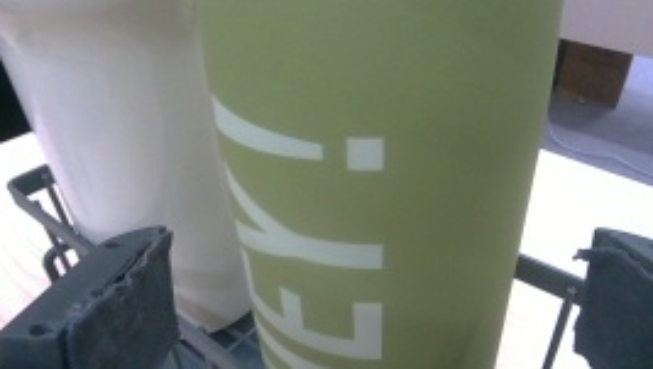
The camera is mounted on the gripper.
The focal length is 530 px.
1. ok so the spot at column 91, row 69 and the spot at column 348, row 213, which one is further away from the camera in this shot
The spot at column 91, row 69.
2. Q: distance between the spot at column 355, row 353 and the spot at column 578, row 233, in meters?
0.280 m.
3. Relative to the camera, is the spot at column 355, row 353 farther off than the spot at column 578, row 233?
No.
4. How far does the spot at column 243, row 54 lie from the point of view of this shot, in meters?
0.087 m.
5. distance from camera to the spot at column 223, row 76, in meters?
0.094 m.
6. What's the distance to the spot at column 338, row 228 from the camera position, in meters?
0.096 m.
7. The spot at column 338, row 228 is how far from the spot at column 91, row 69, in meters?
0.096 m.
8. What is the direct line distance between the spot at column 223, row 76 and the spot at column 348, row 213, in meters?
0.032 m.
